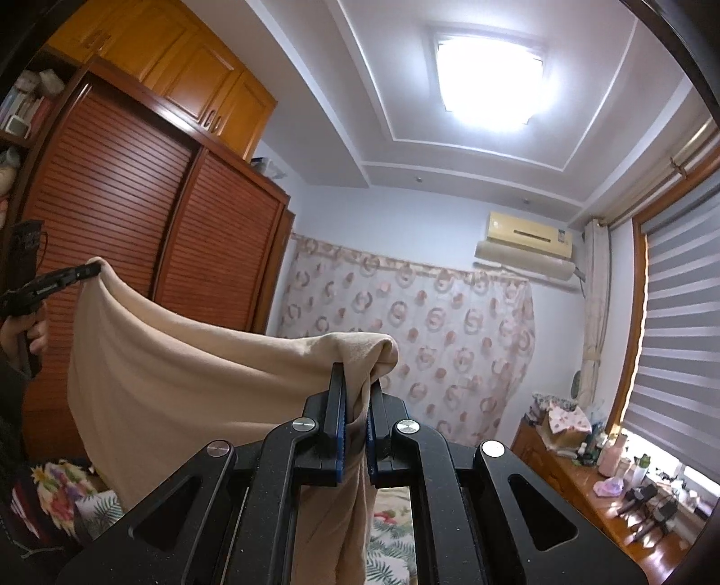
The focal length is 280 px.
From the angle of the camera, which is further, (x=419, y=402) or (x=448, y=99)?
(x=419, y=402)

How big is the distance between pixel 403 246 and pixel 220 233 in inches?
61.62

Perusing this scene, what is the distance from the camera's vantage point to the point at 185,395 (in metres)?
0.12

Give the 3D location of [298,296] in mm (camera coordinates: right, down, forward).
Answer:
(-511, -13, 2574)

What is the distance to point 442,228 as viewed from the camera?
2.27 m

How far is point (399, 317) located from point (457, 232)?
88.0cm

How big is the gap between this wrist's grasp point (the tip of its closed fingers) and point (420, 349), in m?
2.19

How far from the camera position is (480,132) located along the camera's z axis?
1.39 m

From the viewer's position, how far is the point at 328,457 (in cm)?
7.0

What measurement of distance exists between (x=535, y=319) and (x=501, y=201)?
1.04 meters

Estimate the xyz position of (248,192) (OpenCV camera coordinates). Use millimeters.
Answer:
(-549, -552, 1315)

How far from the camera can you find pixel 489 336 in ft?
6.66

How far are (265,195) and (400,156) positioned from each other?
44.46 inches

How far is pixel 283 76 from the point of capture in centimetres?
116.4

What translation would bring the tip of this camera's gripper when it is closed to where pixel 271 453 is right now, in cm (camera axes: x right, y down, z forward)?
(-2.3, 0.6, -6.5)

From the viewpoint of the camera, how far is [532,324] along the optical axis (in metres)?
1.92

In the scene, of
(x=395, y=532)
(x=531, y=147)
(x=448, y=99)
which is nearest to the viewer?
(x=395, y=532)

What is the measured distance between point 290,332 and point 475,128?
226.4 centimetres

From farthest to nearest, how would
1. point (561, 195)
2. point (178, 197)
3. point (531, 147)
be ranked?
point (561, 195) → point (531, 147) → point (178, 197)

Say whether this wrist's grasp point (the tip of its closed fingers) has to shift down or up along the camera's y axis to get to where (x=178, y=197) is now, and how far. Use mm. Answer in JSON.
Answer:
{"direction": "up", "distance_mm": 460}

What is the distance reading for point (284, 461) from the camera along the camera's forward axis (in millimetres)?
62

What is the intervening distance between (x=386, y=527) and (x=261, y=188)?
1.73 m

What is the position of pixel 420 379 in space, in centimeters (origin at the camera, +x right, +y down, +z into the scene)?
(55.4, 67.4, 217.9)

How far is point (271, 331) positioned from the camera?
2.61m

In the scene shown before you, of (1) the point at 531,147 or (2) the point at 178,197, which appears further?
(1) the point at 531,147

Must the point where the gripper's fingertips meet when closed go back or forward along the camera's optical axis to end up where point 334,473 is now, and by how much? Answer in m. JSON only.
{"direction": "back", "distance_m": 0.064}

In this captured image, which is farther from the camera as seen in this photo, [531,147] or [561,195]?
[561,195]
